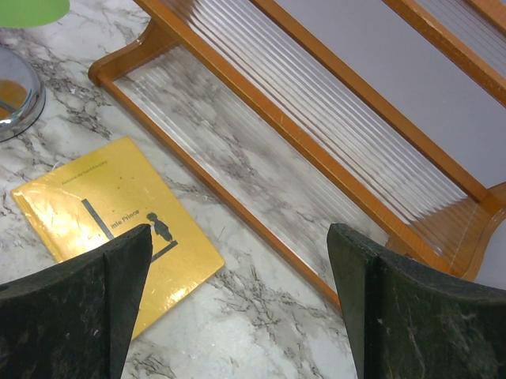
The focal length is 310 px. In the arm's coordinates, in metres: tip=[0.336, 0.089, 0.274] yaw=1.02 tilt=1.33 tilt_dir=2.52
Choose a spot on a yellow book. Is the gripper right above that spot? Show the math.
Yellow book: at (109, 191)
Where the gripper would land: (185, 294)
Gap right in the image ≈ -0.102 m
Gap up in the image ≈ 0.117 m
Image right, in the arm's axes = (cos(yaw), sin(yaw)) = (cos(1.02), sin(1.02)) = (0.523, 0.852)
Image up, in the arm's axes = (-sin(yaw), cos(yaw)) = (-0.852, 0.523)
Move = gap right × image right + gap up × image up = -0.102 × (0.523, 0.852) + 0.117 × (-0.852, 0.523) = (-0.153, -0.026) m
Target = tip + move = (0.336, 0.089) + (-0.153, -0.026) = (0.183, 0.063) m
Distance to move = √((-0.153)² + (-0.026)²) = 0.155 m
Lined up (within 0.02 m)? 0.155 ≥ 0.02, so no
